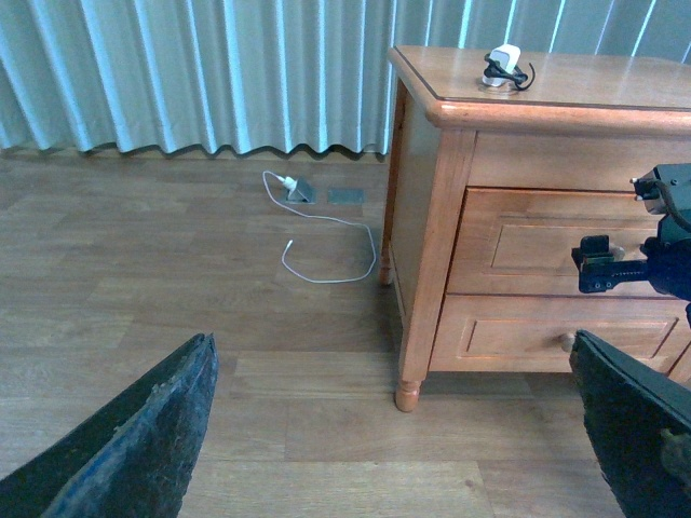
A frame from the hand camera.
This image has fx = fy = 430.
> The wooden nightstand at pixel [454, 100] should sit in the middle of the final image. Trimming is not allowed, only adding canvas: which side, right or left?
right
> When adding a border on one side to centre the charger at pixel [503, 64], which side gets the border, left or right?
right
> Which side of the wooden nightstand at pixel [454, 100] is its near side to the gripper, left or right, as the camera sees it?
left
